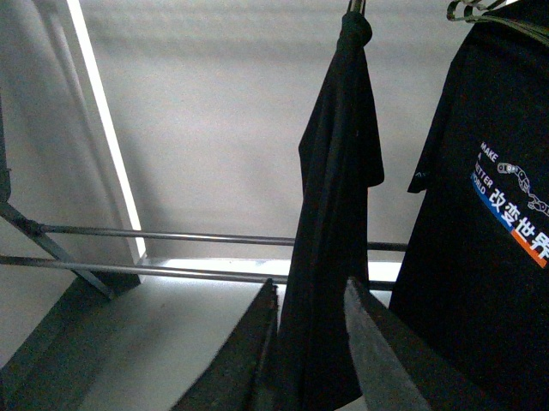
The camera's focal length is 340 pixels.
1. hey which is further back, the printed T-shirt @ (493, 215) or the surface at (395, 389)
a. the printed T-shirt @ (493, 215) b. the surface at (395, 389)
a.
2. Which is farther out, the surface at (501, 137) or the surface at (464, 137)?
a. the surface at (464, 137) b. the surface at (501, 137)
a.
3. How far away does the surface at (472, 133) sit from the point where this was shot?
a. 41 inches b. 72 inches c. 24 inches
c.
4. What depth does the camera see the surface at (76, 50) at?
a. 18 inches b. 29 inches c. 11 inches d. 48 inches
d.
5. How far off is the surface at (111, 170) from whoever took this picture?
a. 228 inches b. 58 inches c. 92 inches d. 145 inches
b.
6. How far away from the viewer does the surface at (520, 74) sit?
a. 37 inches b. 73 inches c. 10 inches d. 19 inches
d.
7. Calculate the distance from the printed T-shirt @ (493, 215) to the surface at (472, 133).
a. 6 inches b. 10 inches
a.
